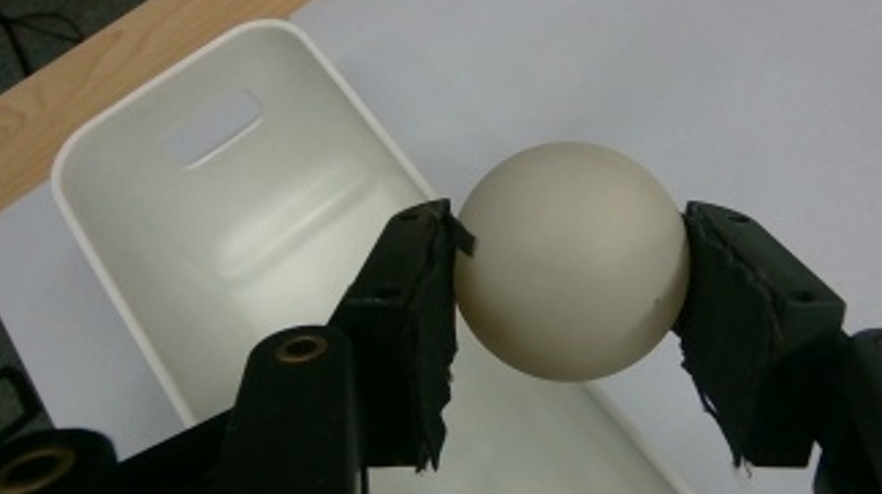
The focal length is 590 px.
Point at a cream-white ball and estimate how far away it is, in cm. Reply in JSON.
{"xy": [579, 308], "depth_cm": 8.9}
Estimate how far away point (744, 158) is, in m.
0.276
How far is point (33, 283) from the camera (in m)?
0.285
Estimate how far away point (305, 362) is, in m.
0.068
